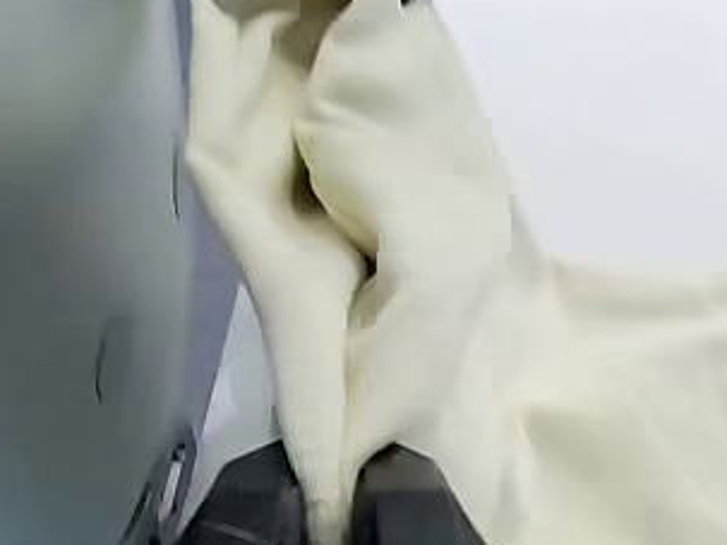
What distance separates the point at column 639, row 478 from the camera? It's about 23.1 cm away.
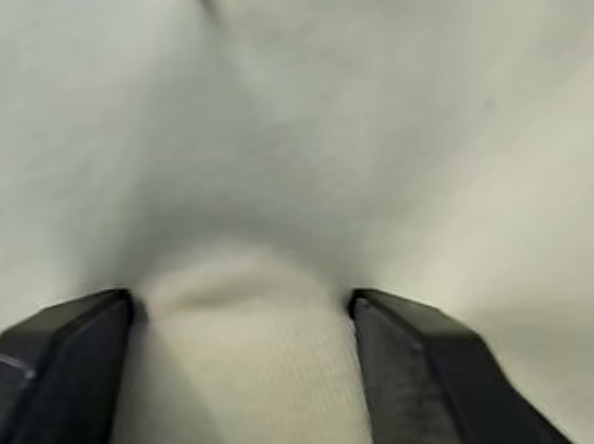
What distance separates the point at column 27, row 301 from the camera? It's about 8.9 cm away.
